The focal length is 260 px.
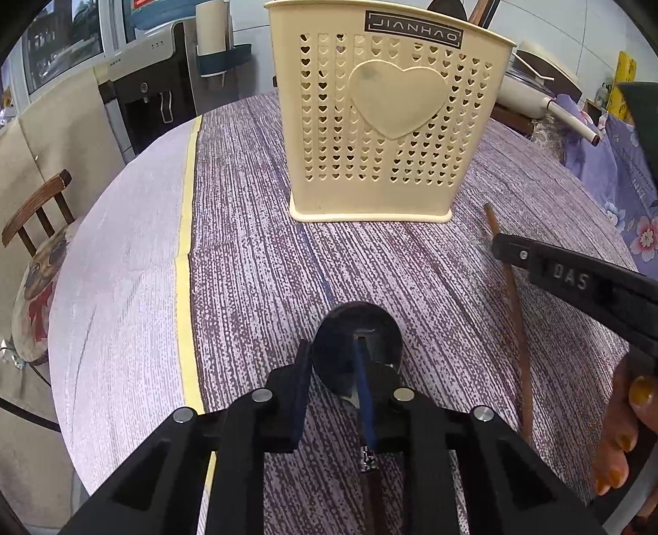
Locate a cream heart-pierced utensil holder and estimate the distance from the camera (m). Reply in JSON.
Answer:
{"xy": [387, 118], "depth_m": 0.130}

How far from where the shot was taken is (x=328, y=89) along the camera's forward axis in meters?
0.117

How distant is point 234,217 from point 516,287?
226 millimetres

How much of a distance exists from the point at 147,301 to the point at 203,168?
165 millimetres

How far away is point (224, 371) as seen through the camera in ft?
0.410

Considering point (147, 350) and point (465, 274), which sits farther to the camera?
point (465, 274)

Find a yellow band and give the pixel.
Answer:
(184, 290)

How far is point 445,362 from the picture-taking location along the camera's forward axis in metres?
0.128

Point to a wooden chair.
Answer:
[37, 208]

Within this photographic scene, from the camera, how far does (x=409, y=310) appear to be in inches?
5.88

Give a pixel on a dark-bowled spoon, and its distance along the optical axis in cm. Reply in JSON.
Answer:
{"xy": [344, 338], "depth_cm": 11.2}

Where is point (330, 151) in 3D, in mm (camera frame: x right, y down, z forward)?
(1, -71, 152)

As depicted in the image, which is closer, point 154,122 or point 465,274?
point 465,274

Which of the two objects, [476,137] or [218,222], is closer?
[476,137]

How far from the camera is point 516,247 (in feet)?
0.415

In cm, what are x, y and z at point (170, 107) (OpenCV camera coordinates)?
(-45.3, -46.4, 54.9)

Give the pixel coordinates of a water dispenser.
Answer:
(147, 89)

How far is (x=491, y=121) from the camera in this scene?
0.410m

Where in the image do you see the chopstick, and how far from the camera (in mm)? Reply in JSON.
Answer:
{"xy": [518, 333], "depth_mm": 137}

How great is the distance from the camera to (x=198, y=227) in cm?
19.3

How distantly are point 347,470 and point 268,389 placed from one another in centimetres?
6.2

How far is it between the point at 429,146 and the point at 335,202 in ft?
0.252

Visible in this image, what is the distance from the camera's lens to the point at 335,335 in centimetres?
11.3
